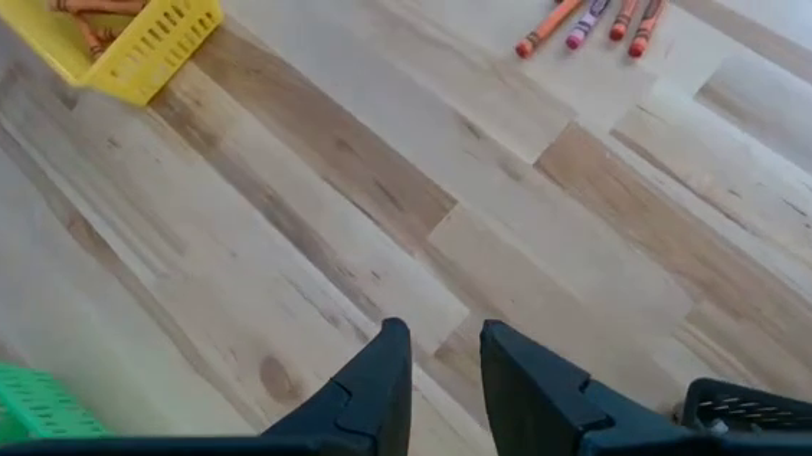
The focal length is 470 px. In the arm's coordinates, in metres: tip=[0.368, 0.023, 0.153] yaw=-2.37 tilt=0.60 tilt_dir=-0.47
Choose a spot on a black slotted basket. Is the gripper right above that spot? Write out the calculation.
Black slotted basket: pixel (773, 410)
Spot straight below the gripper: (490, 349)
Gap right in the image ~ 0.118 m
Gap up in the image ~ -0.027 m
Image right, in the arm's axes = (cos(yaw), sin(yaw)) = (cos(-2.37), sin(-2.37)) = (-0.717, -0.697)
Image up, in the arm's axes = (-sin(yaw), cos(yaw)) = (0.697, -0.717)
Move = gap right * image right + gap up * image up = 0.118 * (-0.717, -0.697) + (-0.027) * (0.697, -0.717) = (-0.103, -0.063) m
New position = tip + move = (0.368, 0.023) + (-0.103, -0.063) = (0.265, -0.040) m
Distance to move = sqrt((-0.103)**2 + (-0.063)**2) = 0.121 m
Lined up (within 0.02 m)? 0.121 >= 0.02, so no
